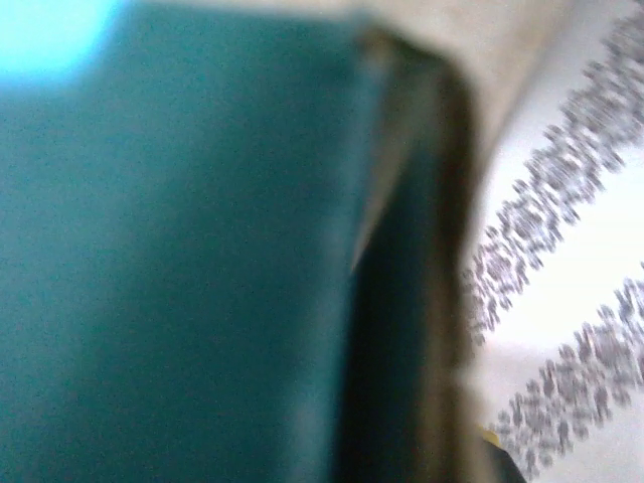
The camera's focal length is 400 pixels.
camera-to-pixel [624, 343] distance ... 36.4cm
sensor-to-pixel [621, 361] distance ... 36.8cm
pixel [582, 94] depth from viewpoint ... 35.8cm
